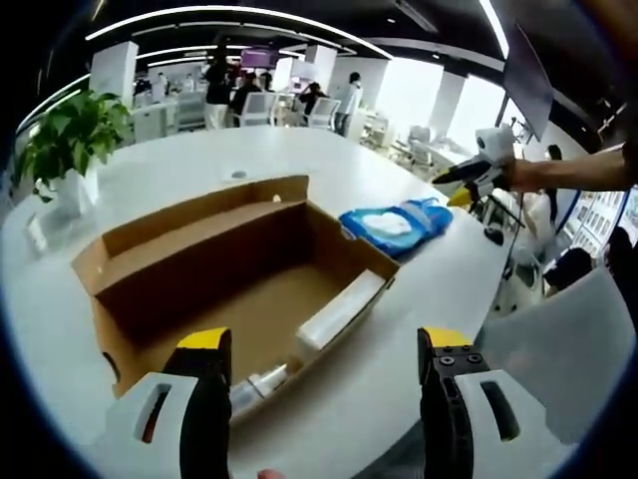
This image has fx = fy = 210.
lens-to-white table at 159,150 distance	0.56 m
camera depth of the point at 345,115	3.21 m
depth of the point at 389,121	4.02 m
the point at 444,219 distance from viewpoint	0.46 m
camera depth of the point at 202,346	0.08 m
further back: the point at 481,344 or the point at 313,72	The point at 313,72
